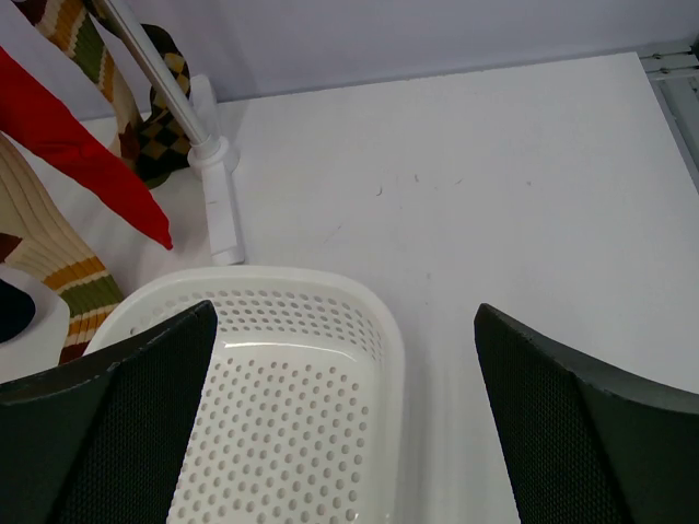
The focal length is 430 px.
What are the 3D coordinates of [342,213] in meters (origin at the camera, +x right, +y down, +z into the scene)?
(-0.007, -0.051, 0.455)

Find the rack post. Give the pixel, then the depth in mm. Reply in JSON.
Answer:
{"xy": [165, 81], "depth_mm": 443}

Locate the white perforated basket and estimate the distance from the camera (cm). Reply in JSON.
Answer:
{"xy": [377, 328], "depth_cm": 28.6}

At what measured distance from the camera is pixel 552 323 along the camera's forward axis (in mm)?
340

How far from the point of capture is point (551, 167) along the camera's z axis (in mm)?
429

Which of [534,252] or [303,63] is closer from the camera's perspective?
[534,252]

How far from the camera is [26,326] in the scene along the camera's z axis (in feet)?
1.509

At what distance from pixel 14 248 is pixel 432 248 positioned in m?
0.382

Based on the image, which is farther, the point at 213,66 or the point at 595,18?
the point at 213,66

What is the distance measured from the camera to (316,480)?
0.308m

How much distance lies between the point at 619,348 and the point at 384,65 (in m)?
0.457

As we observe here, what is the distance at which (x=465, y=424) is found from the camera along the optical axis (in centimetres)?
31.2

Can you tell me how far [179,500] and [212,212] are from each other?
27.9cm

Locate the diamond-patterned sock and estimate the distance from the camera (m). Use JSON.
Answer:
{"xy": [165, 119], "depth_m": 0.514}

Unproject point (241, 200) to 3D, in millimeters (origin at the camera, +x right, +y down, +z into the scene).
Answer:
(-126, -71, 500)

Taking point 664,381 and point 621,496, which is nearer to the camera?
point 621,496

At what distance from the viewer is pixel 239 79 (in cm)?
63.1

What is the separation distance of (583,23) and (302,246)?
439mm

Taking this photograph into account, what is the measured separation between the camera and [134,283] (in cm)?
46.1

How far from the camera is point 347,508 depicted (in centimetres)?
29.4
